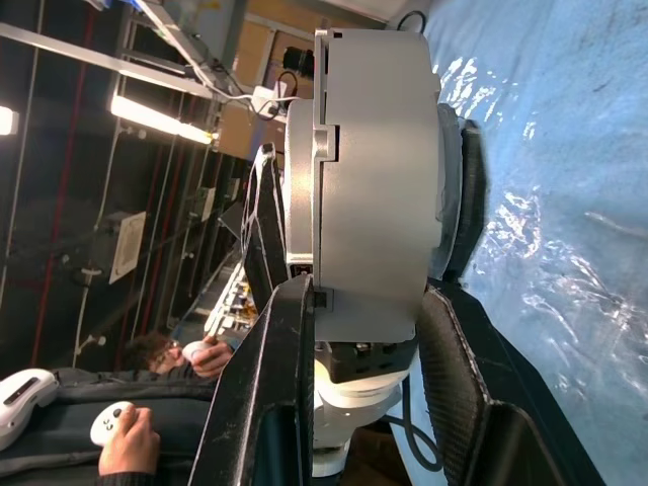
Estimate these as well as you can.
**camera to point 436,429 distance pls
(Unit: centimetres) A rough figure will do.**
8 cm from the camera.

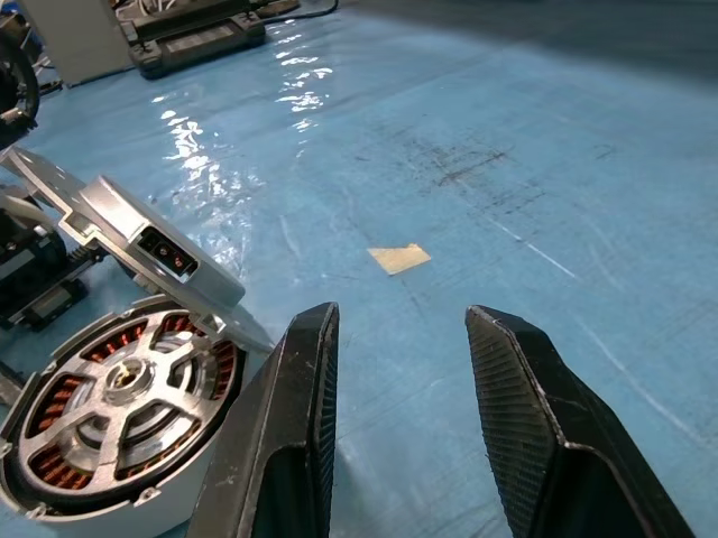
**camera to point 608,408 distance pls
(Unit: centimetres) A rough figure will do.**
7 cm from the camera.

